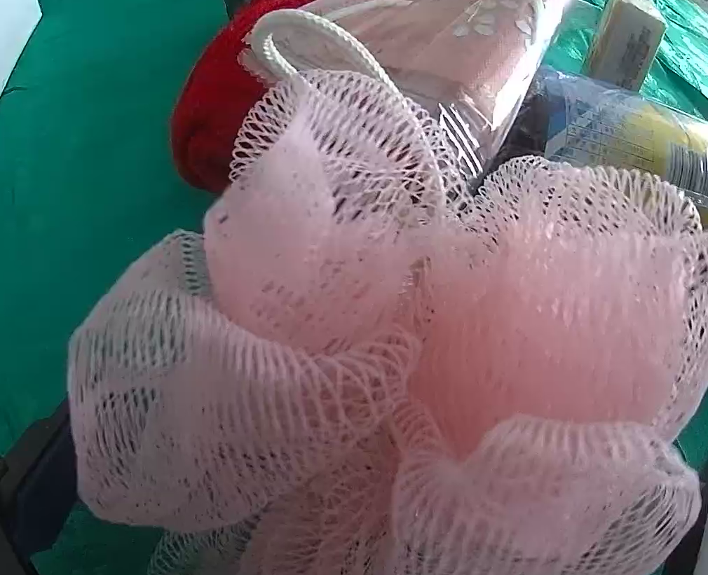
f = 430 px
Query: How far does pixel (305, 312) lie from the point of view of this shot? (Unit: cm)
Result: 6.5
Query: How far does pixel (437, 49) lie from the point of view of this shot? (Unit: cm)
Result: 8.1
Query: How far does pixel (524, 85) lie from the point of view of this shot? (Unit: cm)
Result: 8.6
